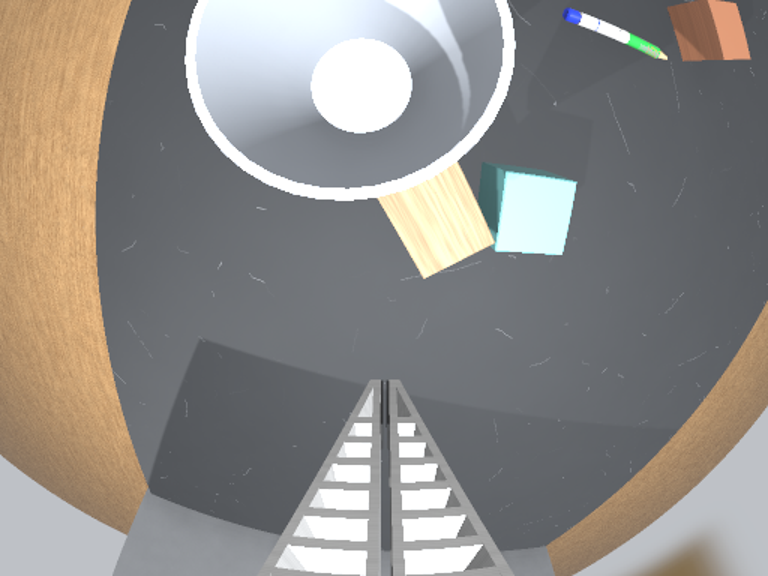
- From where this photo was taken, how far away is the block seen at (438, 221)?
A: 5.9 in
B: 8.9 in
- A
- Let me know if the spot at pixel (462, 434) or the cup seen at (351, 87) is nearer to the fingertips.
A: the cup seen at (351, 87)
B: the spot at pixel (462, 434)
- A
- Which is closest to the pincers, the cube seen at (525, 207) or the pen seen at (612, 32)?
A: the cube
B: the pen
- A
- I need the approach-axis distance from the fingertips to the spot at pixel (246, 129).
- 0.7 in
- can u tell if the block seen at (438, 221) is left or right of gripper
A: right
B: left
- A
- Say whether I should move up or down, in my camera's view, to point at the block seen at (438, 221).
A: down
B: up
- B
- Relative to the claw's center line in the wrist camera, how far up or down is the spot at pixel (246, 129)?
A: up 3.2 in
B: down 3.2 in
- A
